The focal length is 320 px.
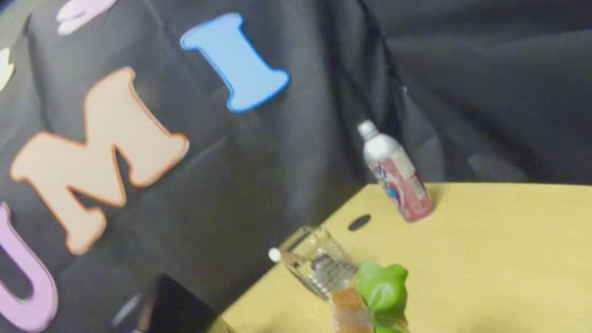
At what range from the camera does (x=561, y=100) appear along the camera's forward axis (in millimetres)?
550

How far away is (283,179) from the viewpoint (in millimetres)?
733

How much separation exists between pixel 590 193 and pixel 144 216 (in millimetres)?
775

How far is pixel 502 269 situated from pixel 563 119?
56.3cm

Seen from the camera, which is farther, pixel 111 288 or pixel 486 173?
pixel 486 173

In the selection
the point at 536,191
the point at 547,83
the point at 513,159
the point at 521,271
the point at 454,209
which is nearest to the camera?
the point at 521,271

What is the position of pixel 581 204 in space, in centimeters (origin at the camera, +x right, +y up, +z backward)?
(34.9, -2.8, -28.4)

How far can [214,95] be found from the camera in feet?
2.307

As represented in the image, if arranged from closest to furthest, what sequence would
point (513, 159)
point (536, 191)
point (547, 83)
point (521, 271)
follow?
point (521, 271)
point (536, 191)
point (547, 83)
point (513, 159)

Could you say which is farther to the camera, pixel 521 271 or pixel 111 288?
pixel 111 288

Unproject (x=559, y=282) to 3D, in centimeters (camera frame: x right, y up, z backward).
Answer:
(24.8, -11.3, -21.1)

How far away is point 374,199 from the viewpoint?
2.252 feet

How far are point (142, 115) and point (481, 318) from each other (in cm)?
72.2

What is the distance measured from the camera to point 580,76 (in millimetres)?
477

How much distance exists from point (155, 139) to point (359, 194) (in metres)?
0.500

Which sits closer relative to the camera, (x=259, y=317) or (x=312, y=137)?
(x=259, y=317)

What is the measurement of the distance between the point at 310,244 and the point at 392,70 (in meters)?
0.745

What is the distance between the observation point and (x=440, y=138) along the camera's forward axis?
0.926 metres

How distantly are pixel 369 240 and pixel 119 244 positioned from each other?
512 millimetres

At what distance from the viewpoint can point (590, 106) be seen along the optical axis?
48.9cm

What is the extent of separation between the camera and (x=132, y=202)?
0.615 m

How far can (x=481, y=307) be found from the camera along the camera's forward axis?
246mm

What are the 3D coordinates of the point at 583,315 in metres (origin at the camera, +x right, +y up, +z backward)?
(0.238, -0.128, -0.159)
